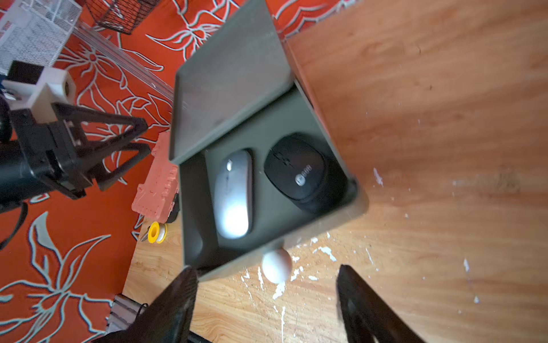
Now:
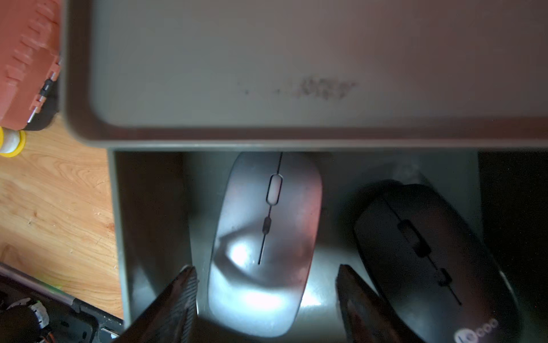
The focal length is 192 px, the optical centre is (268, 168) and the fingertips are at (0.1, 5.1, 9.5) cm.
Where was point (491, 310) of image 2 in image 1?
[307, 167]
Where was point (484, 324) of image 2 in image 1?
[304, 169]
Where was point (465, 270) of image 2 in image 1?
[298, 154]
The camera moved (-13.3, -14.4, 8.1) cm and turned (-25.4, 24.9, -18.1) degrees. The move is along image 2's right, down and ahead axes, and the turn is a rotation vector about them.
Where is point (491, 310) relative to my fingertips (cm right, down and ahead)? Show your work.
Same point in image 1: (307, 167)
Lens distortion: small
Corrected for the turn = (307, 167) rotated by (25.4, -24.9, 18.1) degrees = (235, 75)
Parallax in x = 235 - 491 = -256 px
Pixels from centre = 235 - 268 = -33 px
Depth = (focal length * move right - pixels from centre * move ahead) / parallax = (192 * (-13.3) - (-33) * 8.1) / (-256) = (-2553.6 - (-267.3)) / (-256) = -2286.3 / (-256) = 8.9 cm
Right of the camera ~ 10.4 cm
Down from the camera ~ 6.2 cm
From the fingertips = (right, down, depth) - fingertips = (10.4, 6.2, 8.9) - (0.1, 5.1, 9.5) = (10.3, 1.1, -0.6) cm
If I closed now, would that point be between the fingertips? no
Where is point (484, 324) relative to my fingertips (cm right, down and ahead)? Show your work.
Same point in image 1: (304, 169)
Lens distortion: small
Corrected for the turn = (304, 169) rotated by (25.4, -24.9, 18.1) degrees = (231, 76)
Parallax in x = 231 - 484 = -253 px
Pixels from centre = 231 - 268 = -37 px
Depth = (focal length * move right - pixels from centre * move ahead) / parallax = (192 * (-13.3) - (-37) * 8.1) / (-253) = (-2553.6 - (-299.7)) / (-253) = -2253.9 / (-253) = 8.9 cm
Right of the camera ~ 10.0 cm
Down from the camera ~ 6.8 cm
From the fingertips = (right, down, depth) - fingertips = (10.0, 6.8, 8.9) - (0.1, 5.1, 9.5) = (9.9, 1.7, -0.6) cm
If I closed now, would that point be between the fingertips? no
